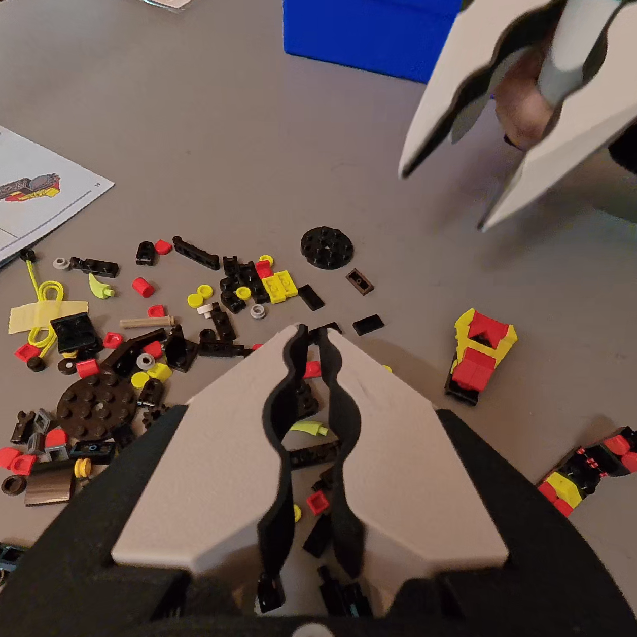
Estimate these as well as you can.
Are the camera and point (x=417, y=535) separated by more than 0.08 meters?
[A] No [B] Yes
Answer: A
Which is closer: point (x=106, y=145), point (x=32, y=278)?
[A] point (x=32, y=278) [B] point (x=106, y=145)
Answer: A
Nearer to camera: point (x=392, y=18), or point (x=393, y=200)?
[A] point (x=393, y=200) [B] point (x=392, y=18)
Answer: A
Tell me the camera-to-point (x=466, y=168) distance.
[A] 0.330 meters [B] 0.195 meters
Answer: A
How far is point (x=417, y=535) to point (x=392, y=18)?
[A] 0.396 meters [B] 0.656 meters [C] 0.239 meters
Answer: A
